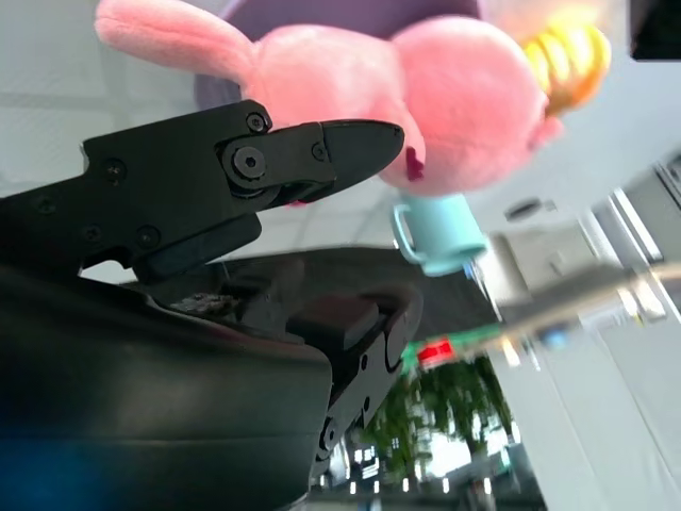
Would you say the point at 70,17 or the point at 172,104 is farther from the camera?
the point at 172,104

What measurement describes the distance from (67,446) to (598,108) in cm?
53.0

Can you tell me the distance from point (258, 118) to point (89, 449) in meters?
0.068

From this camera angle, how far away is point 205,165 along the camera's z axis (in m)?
0.081

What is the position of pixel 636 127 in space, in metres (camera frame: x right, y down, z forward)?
(0.360, -0.161, 0.509)

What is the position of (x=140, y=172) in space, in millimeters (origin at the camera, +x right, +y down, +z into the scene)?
(-35, -15, 73)

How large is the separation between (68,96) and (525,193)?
1.794ft

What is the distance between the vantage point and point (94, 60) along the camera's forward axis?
9.32 inches

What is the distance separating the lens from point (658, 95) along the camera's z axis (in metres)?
0.456

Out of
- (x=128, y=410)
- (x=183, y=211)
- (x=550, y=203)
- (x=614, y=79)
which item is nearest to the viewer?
(x=128, y=410)

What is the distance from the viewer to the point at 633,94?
1.437ft

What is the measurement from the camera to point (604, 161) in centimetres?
57.7

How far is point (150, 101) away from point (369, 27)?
0.150 meters

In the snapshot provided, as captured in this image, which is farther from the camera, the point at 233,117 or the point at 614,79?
the point at 614,79

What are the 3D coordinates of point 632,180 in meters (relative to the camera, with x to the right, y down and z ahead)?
(0.472, -0.128, 0.677)

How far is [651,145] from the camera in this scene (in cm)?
57.2

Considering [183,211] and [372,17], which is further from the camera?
[372,17]

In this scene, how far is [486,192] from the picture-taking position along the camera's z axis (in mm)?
551

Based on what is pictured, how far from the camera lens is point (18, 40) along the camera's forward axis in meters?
0.214

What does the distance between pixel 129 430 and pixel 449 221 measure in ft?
1.366

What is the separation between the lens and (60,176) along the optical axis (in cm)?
30.7

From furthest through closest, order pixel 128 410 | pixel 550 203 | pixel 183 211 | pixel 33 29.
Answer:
1. pixel 550 203
2. pixel 33 29
3. pixel 183 211
4. pixel 128 410
